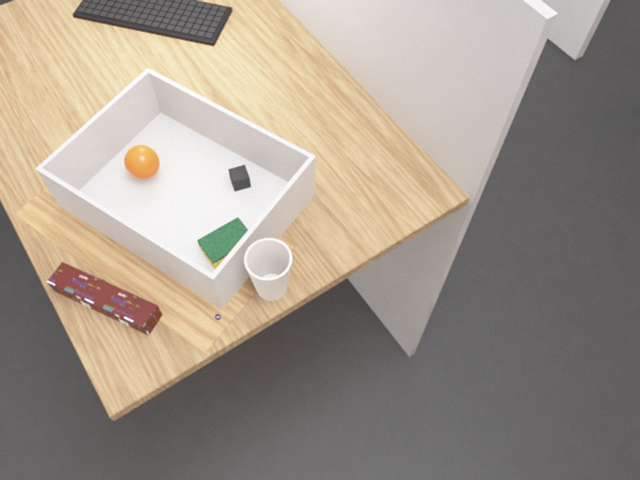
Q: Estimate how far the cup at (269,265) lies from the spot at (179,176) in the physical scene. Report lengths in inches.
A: around 11.4in
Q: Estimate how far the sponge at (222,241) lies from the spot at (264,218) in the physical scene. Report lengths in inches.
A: around 4.7in
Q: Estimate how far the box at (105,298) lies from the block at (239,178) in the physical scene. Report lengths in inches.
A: around 13.2in
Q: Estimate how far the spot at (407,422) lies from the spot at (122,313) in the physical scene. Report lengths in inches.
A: around 44.8in
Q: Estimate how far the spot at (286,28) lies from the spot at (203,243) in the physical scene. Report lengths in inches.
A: around 24.8in
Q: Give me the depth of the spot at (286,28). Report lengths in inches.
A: around 57.2in
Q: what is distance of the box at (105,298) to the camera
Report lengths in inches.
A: around 41.1in
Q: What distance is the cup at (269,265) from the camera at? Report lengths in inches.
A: around 42.9in
